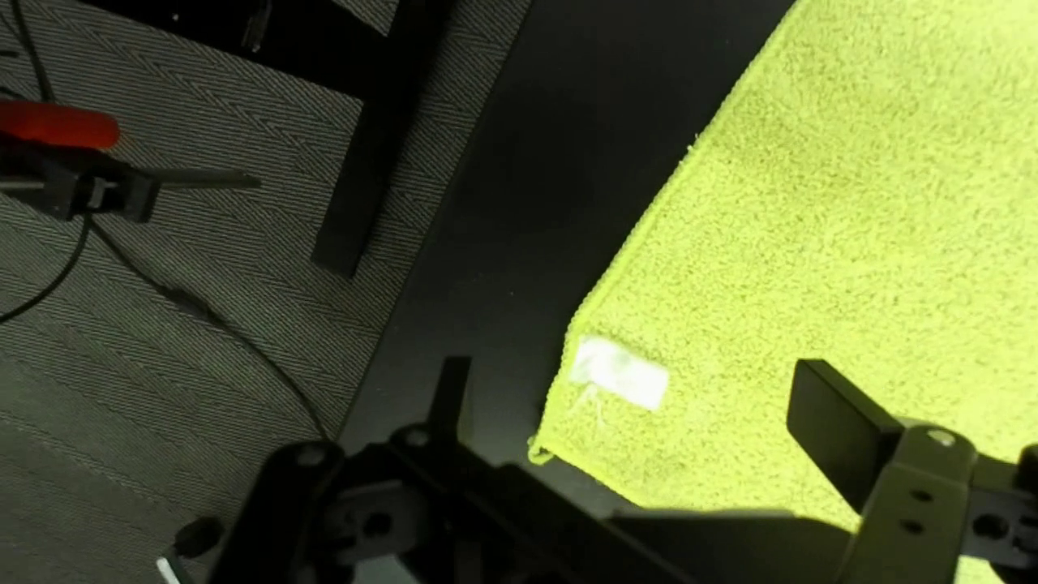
The true width of the white tag at (620, 373) is 0.7 inches.
Physically, the white tag at (620, 373) is about 1.5 inches in length.
